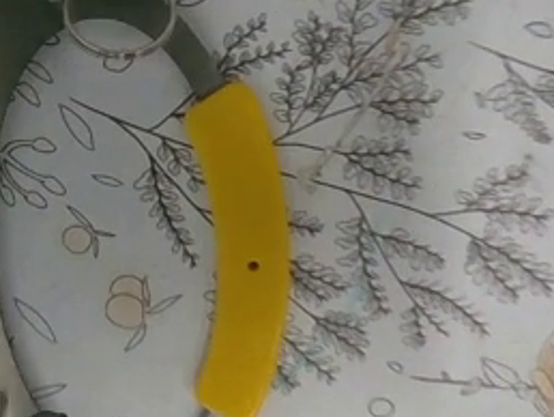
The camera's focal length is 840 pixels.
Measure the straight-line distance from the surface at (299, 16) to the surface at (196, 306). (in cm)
7.1 cm
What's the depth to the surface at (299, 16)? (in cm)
19.1 cm
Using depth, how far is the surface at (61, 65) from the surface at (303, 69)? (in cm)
5.3 cm
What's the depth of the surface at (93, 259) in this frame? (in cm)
19.9 cm
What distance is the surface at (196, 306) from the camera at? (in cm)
20.3 cm
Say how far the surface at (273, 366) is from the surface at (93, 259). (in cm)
5.0 cm
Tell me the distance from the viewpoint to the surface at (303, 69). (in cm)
19.3 cm
